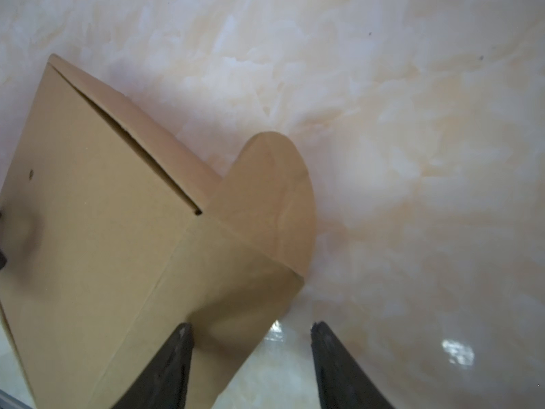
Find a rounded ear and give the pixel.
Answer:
(274, 198)

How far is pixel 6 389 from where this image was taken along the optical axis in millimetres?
219

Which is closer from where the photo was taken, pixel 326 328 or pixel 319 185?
pixel 326 328

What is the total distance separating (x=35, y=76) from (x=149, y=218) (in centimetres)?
28.5

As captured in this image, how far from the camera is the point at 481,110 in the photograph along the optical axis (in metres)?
0.106

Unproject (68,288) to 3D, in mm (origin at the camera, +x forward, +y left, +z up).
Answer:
(112, 110, -42)

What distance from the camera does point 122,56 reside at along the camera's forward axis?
181 mm

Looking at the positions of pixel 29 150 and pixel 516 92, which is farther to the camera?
pixel 29 150

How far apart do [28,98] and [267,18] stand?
0.283 meters

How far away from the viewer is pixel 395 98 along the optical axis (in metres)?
0.116

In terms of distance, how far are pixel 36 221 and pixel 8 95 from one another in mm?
250

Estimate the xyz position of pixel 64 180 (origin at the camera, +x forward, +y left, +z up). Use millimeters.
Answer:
(115, 115, 13)

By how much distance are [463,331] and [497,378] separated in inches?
0.72

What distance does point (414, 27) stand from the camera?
11.5 cm

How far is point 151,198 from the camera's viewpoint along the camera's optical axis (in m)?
0.091

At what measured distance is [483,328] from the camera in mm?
102

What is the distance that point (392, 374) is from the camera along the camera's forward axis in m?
0.111

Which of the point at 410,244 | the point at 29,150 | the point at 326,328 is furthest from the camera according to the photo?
the point at 29,150
